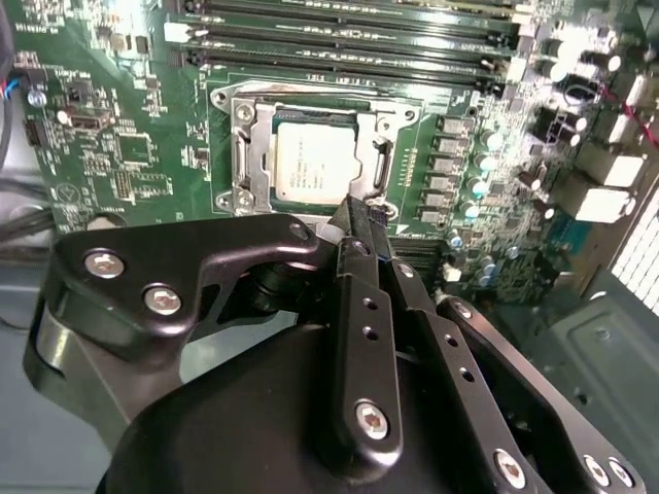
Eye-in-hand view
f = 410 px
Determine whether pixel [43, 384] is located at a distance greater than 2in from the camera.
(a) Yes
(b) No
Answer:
a
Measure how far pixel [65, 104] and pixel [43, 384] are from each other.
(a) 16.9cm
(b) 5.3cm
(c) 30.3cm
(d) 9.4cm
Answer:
a
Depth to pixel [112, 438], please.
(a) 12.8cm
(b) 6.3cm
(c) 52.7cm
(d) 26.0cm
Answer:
b
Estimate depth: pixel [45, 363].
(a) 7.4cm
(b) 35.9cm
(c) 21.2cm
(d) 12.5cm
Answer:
a
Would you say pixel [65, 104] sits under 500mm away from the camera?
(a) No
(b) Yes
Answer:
b
